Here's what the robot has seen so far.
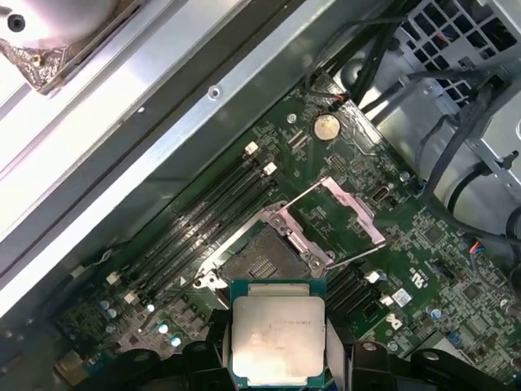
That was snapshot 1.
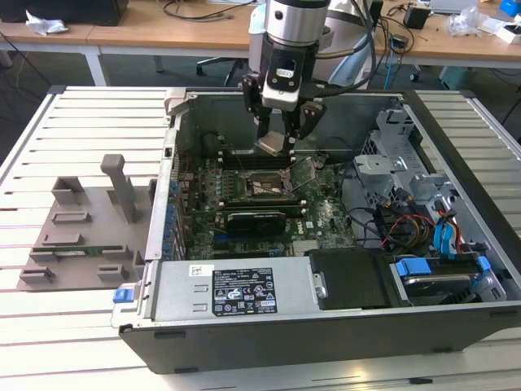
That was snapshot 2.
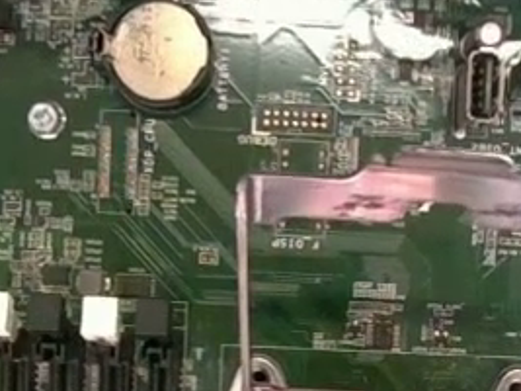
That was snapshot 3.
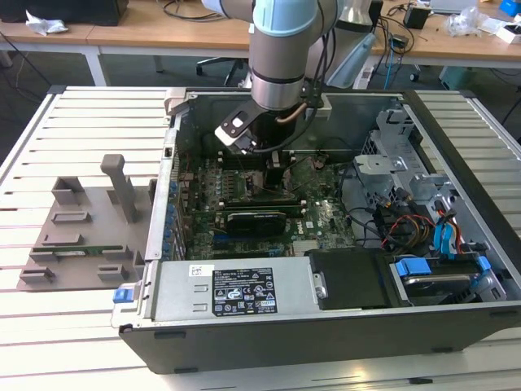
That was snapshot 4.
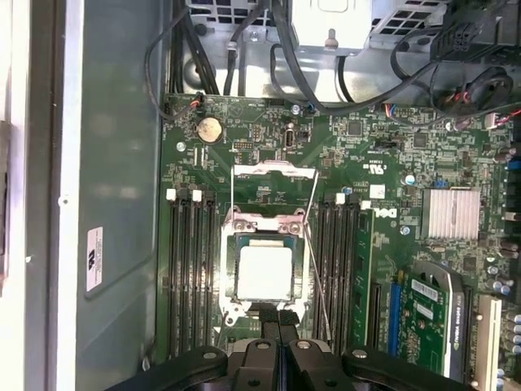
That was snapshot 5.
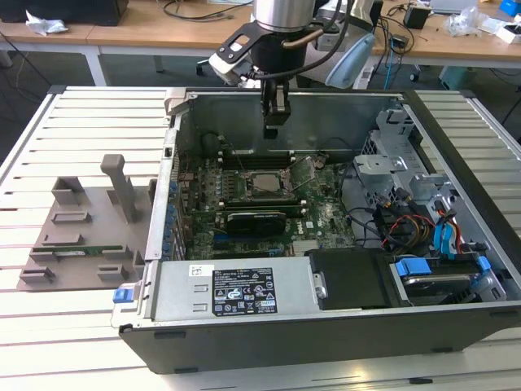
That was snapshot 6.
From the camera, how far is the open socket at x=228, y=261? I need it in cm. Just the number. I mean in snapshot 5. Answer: 27.4
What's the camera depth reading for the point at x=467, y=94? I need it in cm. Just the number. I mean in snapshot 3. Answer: 15.6
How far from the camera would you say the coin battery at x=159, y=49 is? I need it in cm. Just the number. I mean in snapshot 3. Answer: 16.5
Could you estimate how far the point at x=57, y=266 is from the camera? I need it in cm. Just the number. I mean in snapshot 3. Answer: 16.7
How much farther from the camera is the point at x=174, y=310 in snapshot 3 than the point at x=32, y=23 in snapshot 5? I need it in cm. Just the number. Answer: 4.7
